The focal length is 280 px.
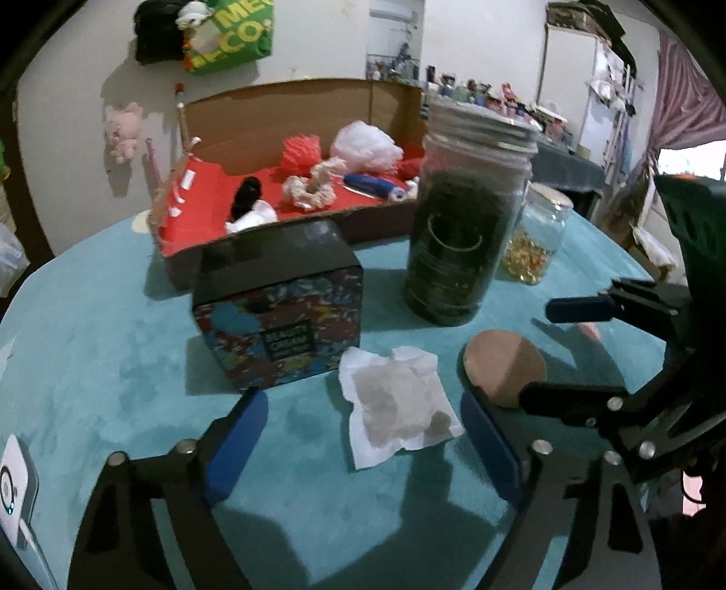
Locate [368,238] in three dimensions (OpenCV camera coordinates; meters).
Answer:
(0.004, -0.063, 0.224)

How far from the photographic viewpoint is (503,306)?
0.19 meters

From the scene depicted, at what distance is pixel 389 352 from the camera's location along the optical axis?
0.506 feet

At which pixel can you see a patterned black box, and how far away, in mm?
(282, 318), 105 mm

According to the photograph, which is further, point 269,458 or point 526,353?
point 526,353

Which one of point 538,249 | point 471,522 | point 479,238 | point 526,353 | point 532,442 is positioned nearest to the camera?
point 532,442

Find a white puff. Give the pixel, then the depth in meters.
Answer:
[365, 146], 0.311 meters

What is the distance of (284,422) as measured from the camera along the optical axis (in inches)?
4.85

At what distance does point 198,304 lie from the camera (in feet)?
0.28

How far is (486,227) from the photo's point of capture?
120 millimetres

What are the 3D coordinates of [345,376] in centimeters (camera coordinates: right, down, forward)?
(-0.9, 2.9, 12.9)

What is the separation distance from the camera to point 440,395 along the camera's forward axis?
0.13 meters

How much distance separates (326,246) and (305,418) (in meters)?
0.08

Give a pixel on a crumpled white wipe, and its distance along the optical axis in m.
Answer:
(399, 404), 0.124 m

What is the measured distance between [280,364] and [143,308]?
14.1 cm

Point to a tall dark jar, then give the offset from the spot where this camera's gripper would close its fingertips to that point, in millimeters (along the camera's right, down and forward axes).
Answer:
[463, 218], offset (48, -80, -10)

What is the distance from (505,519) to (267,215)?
0.859 feet

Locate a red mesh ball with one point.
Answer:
(301, 153)

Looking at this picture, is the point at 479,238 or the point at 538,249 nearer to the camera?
the point at 479,238

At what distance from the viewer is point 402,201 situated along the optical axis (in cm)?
19.8

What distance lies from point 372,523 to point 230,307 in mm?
104

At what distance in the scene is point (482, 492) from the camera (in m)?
0.10
